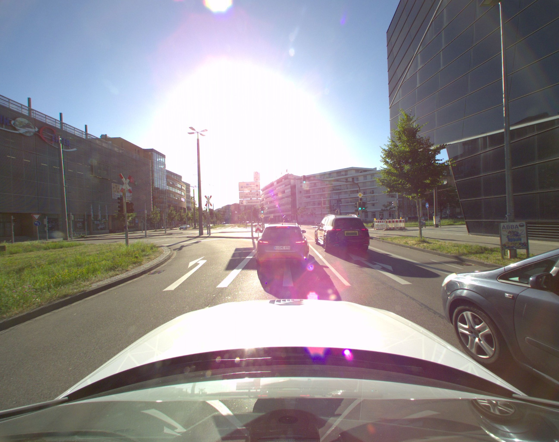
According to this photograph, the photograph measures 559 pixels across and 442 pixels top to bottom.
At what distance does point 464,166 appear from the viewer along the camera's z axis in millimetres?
13854

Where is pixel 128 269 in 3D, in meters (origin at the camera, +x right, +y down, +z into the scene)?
(-5.17, 1.65, 7.00)

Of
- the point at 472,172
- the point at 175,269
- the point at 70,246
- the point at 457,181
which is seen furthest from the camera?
the point at 70,246

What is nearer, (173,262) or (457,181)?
(173,262)

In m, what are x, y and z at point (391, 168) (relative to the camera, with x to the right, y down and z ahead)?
(5.85, -2.76, 11.34)

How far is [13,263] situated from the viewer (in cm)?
947

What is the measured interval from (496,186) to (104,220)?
7145 centimetres

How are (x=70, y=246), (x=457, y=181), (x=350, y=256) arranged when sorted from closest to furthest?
(x=350, y=256) < (x=457, y=181) < (x=70, y=246)

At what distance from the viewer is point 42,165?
129 feet

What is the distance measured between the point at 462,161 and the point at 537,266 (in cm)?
1572

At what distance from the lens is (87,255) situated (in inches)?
406

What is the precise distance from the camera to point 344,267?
6.80 m

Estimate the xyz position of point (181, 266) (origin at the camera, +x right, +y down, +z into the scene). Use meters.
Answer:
(-3.68, 1.68, 7.57)

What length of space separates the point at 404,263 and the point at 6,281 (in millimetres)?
11102

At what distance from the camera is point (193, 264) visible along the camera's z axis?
26.0ft

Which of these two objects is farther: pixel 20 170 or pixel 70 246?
pixel 20 170

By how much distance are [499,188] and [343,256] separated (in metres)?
10.4

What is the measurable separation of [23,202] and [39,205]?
2088mm

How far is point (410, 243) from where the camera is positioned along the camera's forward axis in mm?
11106

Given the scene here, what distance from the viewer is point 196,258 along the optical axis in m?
9.32

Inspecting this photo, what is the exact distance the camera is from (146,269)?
7.06 m

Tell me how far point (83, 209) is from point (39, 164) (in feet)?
38.7

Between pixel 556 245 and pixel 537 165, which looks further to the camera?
pixel 537 165
